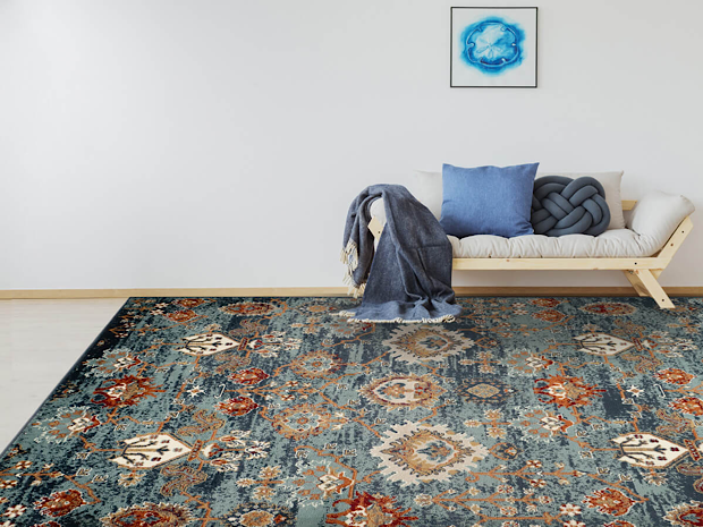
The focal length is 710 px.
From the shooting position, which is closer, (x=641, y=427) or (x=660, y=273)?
(x=641, y=427)

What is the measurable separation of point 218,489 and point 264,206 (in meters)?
2.51

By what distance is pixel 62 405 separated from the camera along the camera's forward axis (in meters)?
3.07

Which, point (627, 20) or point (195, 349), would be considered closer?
point (195, 349)

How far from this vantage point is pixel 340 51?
14.6ft

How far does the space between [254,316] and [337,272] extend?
2.41ft

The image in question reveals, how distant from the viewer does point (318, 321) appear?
13.5ft

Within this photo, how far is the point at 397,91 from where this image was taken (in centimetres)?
450

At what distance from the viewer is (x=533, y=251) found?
3998 millimetres

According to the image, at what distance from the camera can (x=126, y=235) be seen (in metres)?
4.67

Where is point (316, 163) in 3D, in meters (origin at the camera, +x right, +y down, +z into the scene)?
(-0.22, -0.64, 4.59)

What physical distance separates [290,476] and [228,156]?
261cm

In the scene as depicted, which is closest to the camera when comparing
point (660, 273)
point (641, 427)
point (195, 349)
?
point (641, 427)

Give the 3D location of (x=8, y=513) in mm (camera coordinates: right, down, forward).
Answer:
(-1092, 798, 2270)

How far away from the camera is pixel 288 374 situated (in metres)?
3.36

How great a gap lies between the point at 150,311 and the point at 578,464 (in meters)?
2.76

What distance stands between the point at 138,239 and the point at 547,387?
2812 millimetres

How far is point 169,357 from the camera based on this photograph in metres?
3.58

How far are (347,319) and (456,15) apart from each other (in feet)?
6.53

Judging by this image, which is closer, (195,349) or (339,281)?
(195,349)

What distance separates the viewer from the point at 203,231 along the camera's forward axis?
468 centimetres

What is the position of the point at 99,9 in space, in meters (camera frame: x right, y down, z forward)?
(-1.56, -1.57, 4.41)

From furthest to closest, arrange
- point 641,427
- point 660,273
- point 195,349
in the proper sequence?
point 660,273, point 195,349, point 641,427
